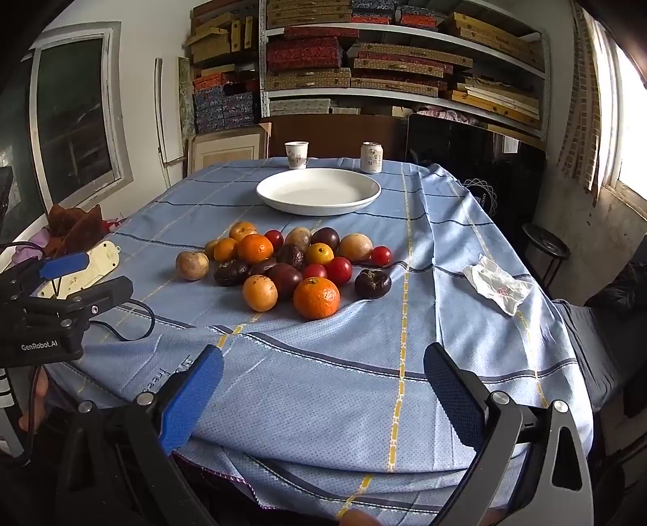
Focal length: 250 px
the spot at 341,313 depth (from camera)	0.252 m
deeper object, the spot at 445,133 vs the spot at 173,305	the spot at 445,133
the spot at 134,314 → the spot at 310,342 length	0.214 m
